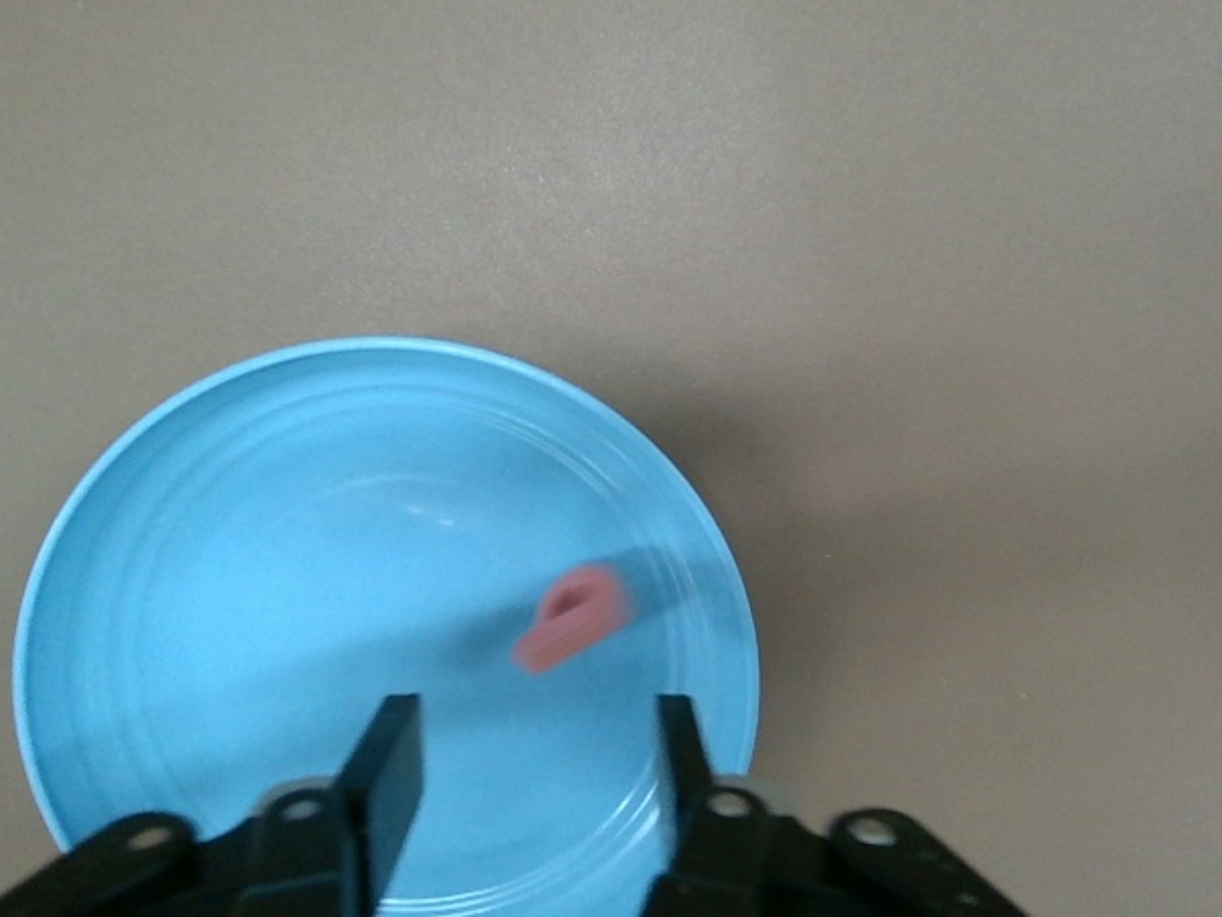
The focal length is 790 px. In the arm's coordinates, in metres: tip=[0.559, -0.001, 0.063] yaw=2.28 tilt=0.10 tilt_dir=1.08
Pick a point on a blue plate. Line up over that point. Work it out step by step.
Blue plate: pixel (338, 525)
Spot straight below the gripper: (541, 618)
Offset right in the image ≈ -0.057 m
Offset up in the image ≈ 0.027 m
Image right, in the arm's axes = (cos(yaw), sin(yaw)) = (cos(2.28), sin(2.28)) = (-0.651, 0.759)
Image up, in the arm's axes = (-sin(yaw), cos(yaw)) = (-0.759, -0.651)
Move = offset right · image right + offset up · image up = -0.057 · (-0.651, 0.759) + 0.027 · (-0.759, -0.651) = (0.017, -0.061) m
Target = tip + move = (0.559, -0.001) + (0.017, -0.061) = (0.576, -0.062) m
Distance to move = √(0.017² + (-0.061)²) = 0.063 m
Lined up already (within 0.02 m)? 0.063 ≥ 0.02, so no
